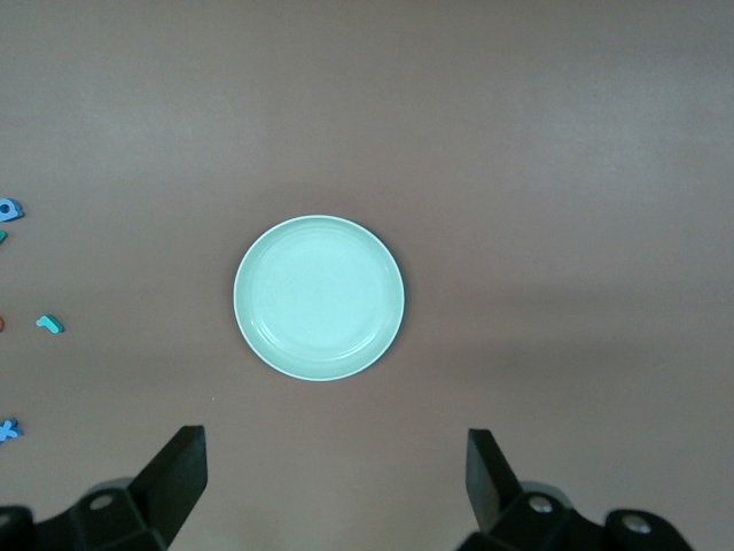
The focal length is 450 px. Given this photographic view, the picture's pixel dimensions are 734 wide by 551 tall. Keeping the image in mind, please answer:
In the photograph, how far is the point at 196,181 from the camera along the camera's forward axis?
51.5cm

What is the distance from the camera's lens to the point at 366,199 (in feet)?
1.711

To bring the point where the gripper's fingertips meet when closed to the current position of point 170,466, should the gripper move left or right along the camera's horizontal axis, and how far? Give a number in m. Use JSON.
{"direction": "left", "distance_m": 0.045}

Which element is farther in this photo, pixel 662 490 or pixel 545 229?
pixel 662 490

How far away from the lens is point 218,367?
1.829ft

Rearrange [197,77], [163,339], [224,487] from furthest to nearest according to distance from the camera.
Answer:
1. [224,487]
2. [163,339]
3. [197,77]

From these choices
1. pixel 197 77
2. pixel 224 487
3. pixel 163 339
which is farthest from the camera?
pixel 224 487

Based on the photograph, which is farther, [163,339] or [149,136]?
[163,339]

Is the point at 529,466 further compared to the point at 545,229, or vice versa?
the point at 529,466

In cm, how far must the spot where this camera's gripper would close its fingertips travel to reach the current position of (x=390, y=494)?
48.9

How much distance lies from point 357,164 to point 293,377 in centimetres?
26.4

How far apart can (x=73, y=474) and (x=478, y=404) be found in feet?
1.773

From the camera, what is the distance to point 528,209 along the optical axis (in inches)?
20.74

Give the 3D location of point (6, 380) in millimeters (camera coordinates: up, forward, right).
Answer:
(-130, 556, -459)

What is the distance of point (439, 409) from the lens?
0.571 m

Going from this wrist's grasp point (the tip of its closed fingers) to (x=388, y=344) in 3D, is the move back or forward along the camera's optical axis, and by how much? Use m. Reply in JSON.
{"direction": "forward", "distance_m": 0.367}

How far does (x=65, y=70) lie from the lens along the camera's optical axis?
491 mm

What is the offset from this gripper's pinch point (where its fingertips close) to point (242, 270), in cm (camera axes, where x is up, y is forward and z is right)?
(6.8, 34.8, -13.6)

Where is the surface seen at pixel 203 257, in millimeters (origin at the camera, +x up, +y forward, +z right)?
(23, 531, -200)

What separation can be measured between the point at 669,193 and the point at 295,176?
445 mm

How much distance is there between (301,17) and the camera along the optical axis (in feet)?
1.591

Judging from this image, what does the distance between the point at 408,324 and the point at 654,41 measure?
426 millimetres

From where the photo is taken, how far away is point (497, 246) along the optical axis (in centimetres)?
53.4

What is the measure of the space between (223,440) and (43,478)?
24.7 centimetres

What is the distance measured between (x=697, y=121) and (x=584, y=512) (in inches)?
20.42

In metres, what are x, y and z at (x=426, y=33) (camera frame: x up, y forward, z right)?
(0.270, 0.490, 0.062)

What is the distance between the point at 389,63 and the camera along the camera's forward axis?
495 millimetres
